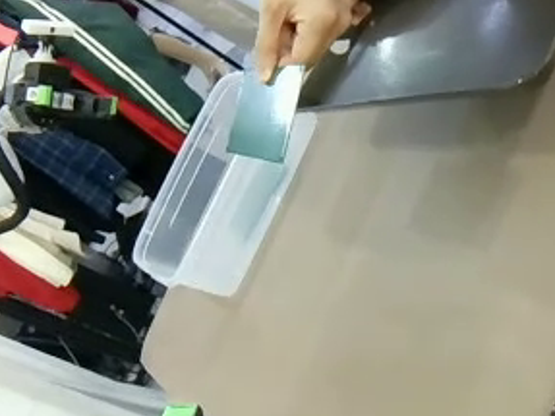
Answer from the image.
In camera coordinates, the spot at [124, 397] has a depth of 8.2 ft.
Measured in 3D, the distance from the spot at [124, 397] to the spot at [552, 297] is 7.3 ft.
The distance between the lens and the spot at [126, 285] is 9.0 ft.
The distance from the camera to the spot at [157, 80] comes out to 6.7 ft.
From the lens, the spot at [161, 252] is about 3.4 ft away.
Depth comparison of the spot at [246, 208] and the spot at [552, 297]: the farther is the spot at [246, 208].
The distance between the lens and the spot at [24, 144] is 6.4 ft.
